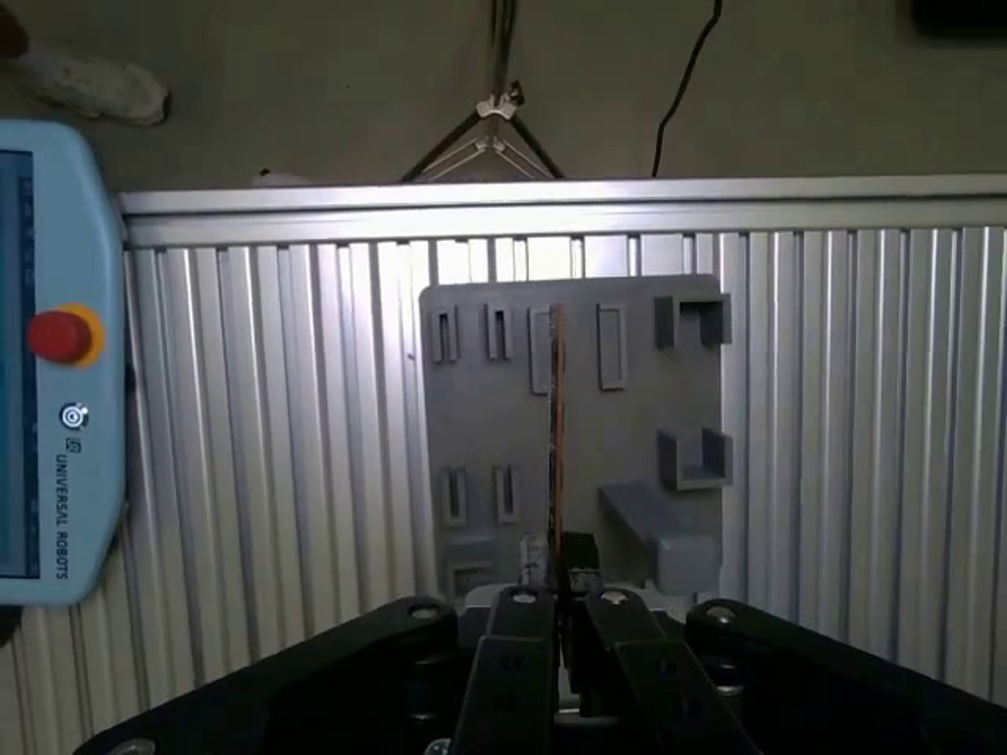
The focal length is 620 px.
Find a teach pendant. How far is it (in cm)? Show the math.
Pixel: (49, 364)
Opposite edges: (62, 125), (62, 606)
Apparent size = 606 - 125 = 481 px
Actual size: about 29.2 cm
Distance from the camera = focal length * actual size / apparent size = 620 * 29.2 / 481 = 37.6 cm
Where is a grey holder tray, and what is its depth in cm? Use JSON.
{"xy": [630, 408], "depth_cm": 43.1}
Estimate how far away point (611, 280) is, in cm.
42.2
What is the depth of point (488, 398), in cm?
42.3
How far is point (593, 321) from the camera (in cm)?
42.2
